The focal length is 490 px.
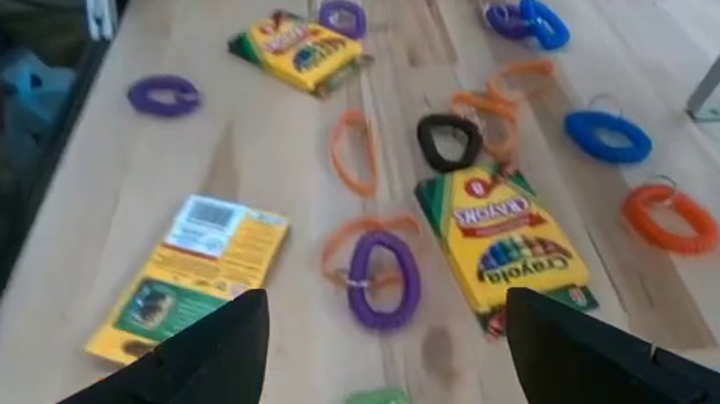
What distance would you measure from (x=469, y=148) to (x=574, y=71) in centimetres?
15.1

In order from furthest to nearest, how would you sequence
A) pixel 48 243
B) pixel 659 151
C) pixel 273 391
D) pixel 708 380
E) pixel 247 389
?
1. pixel 659 151
2. pixel 48 243
3. pixel 273 391
4. pixel 247 389
5. pixel 708 380

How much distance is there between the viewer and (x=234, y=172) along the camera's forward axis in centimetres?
34.9

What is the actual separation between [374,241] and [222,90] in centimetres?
21.2

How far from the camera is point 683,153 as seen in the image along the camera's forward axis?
14.18 inches

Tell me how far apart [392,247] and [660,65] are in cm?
32.2

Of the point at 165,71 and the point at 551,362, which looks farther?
the point at 165,71

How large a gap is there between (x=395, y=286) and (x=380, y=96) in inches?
7.19

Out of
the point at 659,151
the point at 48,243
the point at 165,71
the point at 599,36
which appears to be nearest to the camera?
the point at 48,243

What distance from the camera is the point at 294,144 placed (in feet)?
1.208

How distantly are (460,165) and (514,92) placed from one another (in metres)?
0.108

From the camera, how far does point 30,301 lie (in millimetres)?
280

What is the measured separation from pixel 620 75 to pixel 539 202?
0.609ft

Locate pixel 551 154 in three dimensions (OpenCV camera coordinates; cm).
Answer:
(14.2, -3.5, 36.0)

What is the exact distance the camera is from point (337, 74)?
0.425m

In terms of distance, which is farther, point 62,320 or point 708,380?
point 62,320

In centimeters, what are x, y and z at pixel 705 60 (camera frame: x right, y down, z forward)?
(30.8, -12.6, 43.5)

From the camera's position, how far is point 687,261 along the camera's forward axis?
0.300 metres

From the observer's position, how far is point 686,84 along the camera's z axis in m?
0.413

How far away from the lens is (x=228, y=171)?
35.1 centimetres

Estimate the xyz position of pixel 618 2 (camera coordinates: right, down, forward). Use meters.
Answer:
(0.265, -0.205, 0.503)

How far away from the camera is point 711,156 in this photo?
35.9 cm
